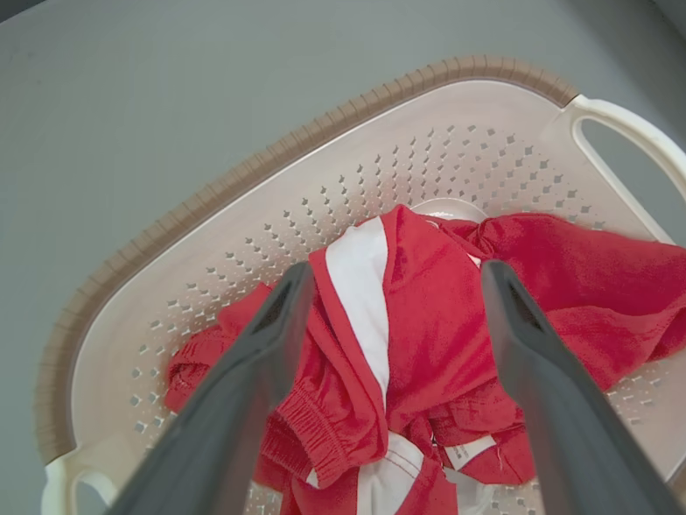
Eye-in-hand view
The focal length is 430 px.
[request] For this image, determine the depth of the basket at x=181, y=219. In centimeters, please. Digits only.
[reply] 21.7
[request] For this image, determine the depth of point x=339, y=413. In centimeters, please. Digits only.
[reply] 20.8
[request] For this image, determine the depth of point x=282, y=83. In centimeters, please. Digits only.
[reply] 40.0
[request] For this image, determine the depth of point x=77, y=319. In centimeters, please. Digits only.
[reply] 20.9
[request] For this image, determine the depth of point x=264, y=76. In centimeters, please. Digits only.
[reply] 40.1
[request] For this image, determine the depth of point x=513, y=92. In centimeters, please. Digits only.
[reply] 22.0
